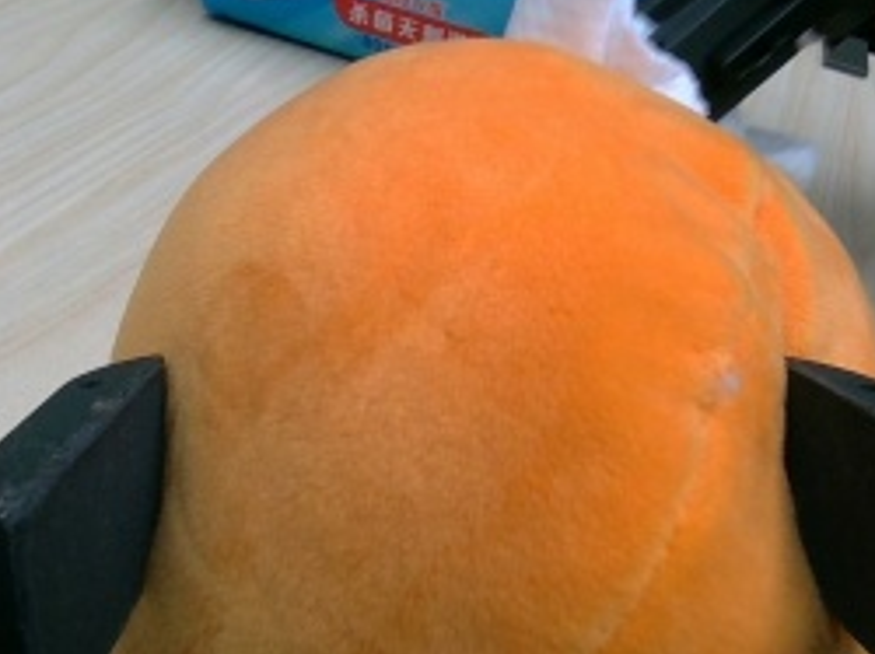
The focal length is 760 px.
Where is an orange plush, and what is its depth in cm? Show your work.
Location: (488, 285)
Endpoints: (171, 398), (783, 418)
Span in the image = √((783 − 171)² + (418 − 398)²) = 612 px
Actual span ≈ 7.1 cm
Distance = focal length × actual span ÷ span in the image = 760 × 7.1 ÷ 612 = 8.8 cm
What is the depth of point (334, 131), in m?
0.094
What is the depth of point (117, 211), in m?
0.225
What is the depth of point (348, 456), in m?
0.079
